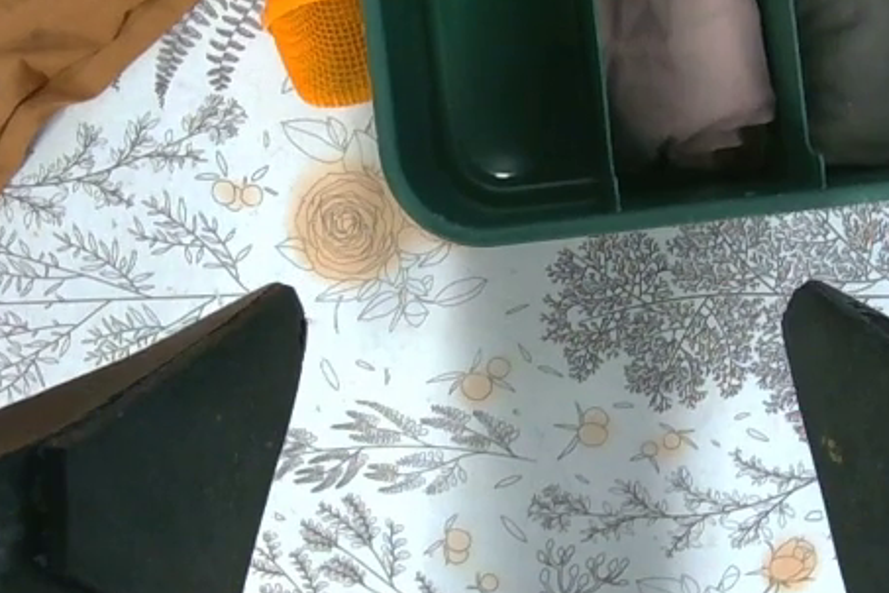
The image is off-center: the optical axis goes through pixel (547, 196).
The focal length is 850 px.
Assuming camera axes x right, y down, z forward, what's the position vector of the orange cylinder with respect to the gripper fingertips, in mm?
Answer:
[-71, -73, 122]
